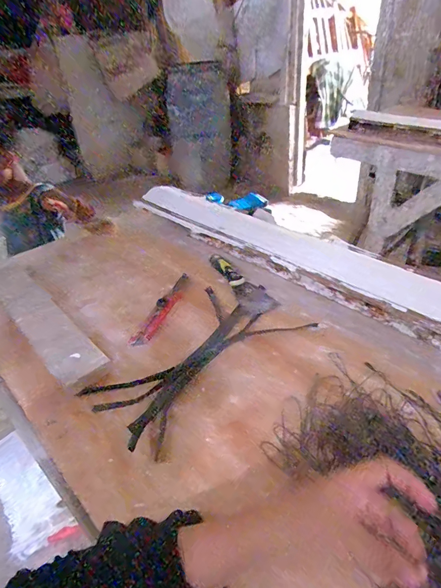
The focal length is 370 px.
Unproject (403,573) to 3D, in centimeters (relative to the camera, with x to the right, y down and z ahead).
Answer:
(15.3, 23.3, 30.8)

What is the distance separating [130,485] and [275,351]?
260mm

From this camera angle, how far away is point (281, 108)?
254.9cm

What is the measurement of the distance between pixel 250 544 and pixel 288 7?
2.675m

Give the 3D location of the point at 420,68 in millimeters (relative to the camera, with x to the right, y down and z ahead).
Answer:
(998, -1124, 1842)

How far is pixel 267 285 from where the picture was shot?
658 millimetres

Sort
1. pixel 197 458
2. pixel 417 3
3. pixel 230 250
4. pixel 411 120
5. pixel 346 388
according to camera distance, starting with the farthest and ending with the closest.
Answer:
pixel 411 120, pixel 417 3, pixel 230 250, pixel 346 388, pixel 197 458

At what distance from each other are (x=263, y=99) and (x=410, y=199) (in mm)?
1684

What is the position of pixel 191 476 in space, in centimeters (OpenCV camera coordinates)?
(-3.1, 19.9, 40.1)

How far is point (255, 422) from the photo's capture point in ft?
1.472

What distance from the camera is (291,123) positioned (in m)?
2.557

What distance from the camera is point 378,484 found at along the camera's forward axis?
0.289 metres

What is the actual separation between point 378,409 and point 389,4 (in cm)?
214.5

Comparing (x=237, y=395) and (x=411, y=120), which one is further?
(x=411, y=120)

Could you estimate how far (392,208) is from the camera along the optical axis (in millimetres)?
1386

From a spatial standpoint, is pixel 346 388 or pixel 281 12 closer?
pixel 346 388

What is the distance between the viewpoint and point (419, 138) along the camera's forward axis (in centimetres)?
125.9

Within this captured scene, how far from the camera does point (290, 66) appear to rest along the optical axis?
2.375 m

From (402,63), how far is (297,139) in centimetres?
80.1

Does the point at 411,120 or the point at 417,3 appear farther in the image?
the point at 411,120

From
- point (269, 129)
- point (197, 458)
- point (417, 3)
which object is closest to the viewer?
point (197, 458)

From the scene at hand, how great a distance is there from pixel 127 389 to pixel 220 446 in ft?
0.484

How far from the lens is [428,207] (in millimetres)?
1331
